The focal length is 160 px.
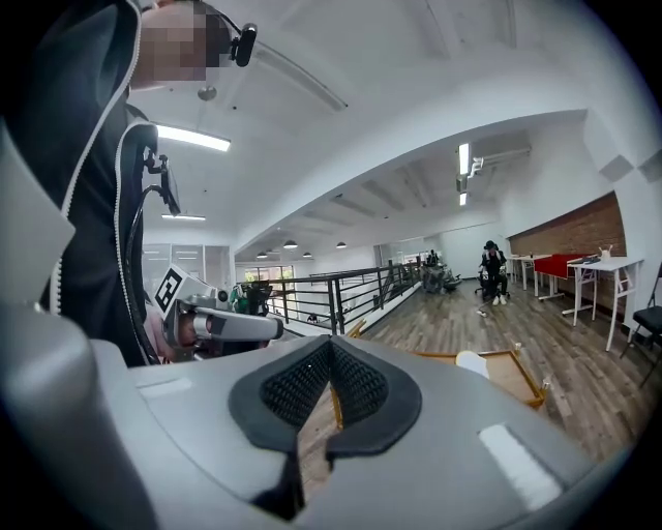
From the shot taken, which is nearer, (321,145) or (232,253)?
(321,145)

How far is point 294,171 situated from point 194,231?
405.8cm

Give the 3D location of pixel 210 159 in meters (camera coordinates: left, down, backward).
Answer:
(2.635, -2.118, -2.519)

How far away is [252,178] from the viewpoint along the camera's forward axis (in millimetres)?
3472

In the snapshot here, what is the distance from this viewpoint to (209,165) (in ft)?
8.70

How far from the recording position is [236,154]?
259.6cm

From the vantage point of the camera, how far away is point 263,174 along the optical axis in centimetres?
337.3

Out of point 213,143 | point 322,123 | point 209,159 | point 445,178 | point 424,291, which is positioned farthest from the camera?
point 424,291

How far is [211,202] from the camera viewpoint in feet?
13.56

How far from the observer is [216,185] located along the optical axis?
3445 mm

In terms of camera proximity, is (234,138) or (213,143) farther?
(234,138)

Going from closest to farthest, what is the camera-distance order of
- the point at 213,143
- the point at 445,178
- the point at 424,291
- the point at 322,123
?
1. the point at 213,143
2. the point at 322,123
3. the point at 445,178
4. the point at 424,291

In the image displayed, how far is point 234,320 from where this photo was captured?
0.15 meters

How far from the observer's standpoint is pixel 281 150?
8.926 feet

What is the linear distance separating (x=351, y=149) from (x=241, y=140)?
2159 millimetres

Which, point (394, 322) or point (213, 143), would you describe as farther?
point (394, 322)

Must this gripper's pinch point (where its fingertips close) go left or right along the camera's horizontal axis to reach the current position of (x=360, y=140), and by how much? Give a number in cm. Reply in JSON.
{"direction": "right", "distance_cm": 36.4}

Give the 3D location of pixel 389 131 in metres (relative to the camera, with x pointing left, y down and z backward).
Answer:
(-0.646, -1.425, -1.420)

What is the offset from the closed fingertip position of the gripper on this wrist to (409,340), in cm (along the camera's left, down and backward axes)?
(-104.8, 106.3, -173.7)

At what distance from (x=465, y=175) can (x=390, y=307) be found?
3511mm

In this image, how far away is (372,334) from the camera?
2222mm

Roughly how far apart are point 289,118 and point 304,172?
98.2 cm

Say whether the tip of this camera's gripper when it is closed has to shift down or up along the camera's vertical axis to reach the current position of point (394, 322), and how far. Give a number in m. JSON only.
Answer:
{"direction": "down", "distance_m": 1.111}

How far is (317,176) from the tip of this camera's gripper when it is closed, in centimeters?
249.0

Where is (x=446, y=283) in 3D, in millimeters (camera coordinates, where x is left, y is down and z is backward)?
(-3399, 755, -4010)

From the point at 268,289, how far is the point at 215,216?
3782mm

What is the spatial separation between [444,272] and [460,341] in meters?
3.11
